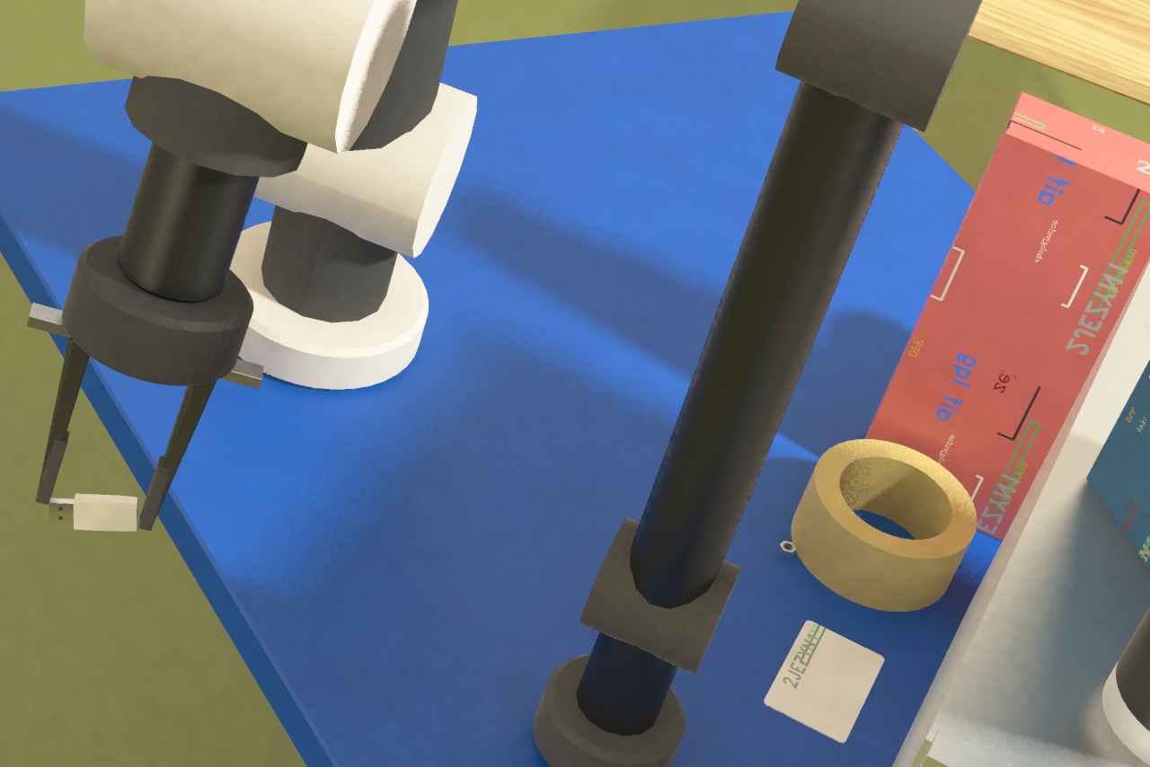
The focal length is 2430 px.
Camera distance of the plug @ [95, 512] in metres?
1.19 metres.
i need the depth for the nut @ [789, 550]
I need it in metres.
Approximately 1.56 metres.
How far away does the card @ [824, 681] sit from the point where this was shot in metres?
Maybe 1.48 metres.
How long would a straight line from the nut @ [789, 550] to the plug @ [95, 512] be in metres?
About 0.53 metres.
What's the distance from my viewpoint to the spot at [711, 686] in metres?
Its depth is about 1.45 metres.
